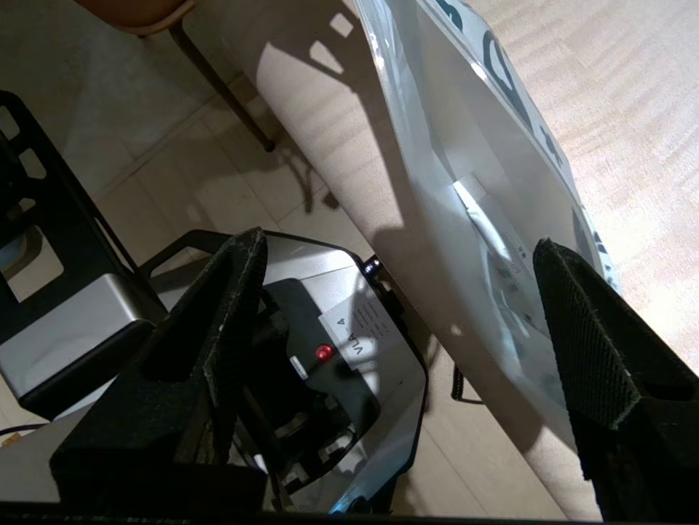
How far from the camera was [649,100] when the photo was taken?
0.703ft

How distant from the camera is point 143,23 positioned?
59.6 cm

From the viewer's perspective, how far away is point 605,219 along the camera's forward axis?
0.22 metres

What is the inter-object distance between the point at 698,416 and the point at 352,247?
3.123 ft

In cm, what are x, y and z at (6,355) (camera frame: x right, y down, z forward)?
(-32.2, 8.7, 44.4)

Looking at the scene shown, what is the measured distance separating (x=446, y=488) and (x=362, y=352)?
432 millimetres

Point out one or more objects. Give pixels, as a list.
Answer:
- bag [477,160]

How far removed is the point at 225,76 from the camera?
3.538 ft

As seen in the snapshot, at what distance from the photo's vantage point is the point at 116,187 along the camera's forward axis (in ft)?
3.75

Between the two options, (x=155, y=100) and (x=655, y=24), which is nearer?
(x=655, y=24)

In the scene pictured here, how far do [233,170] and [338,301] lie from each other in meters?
0.49

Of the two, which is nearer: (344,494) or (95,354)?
(95,354)

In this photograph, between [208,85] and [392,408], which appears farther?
[208,85]

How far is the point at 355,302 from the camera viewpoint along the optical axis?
0.76m

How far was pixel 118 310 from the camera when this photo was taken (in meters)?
0.43

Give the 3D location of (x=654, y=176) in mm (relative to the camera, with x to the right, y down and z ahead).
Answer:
(143, -40, 213)

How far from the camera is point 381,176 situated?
23.9 cm

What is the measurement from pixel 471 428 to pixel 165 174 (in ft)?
2.94
